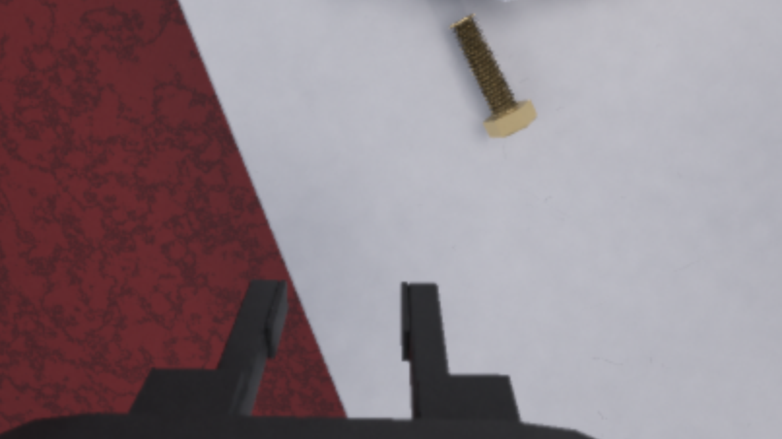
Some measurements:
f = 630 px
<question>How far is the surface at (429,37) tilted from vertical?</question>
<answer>90 degrees</answer>
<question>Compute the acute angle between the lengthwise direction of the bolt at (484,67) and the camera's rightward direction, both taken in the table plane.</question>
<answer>62 degrees</answer>
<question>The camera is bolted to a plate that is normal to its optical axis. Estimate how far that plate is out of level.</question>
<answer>22 degrees</answer>
